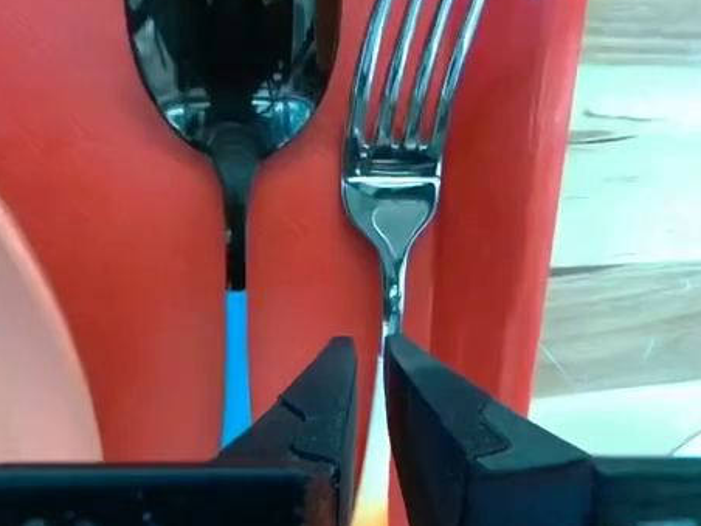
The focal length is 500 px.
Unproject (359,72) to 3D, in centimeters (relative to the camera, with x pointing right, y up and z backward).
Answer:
(0.2, 4.4, -11.7)

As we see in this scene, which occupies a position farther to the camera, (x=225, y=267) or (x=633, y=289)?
(x=633, y=289)

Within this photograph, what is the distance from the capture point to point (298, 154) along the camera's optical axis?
120mm

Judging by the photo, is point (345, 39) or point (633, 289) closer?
point (345, 39)

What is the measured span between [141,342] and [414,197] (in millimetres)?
77

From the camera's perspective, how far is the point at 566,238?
0.148 meters

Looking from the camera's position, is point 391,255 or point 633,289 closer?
point 391,255

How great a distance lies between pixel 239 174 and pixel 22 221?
0.164 feet

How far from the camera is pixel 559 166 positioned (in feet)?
0.380

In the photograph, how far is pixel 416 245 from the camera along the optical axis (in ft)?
0.440

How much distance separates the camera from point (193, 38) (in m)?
0.097

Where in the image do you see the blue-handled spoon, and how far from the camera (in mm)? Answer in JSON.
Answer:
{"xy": [233, 96], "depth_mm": 104}

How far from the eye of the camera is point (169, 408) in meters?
0.131

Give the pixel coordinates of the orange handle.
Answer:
[362,514]

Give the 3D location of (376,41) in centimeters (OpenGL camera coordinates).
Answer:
(0.6, 5.1, -11.6)

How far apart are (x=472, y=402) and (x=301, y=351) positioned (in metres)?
0.067

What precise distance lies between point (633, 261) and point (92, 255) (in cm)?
15.2

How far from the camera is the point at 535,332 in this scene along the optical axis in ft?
0.419

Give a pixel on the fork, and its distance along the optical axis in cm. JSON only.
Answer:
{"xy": [393, 211], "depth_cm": 12.7}

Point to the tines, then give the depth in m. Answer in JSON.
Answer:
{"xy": [430, 51], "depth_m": 0.118}

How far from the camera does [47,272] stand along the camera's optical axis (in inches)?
4.45
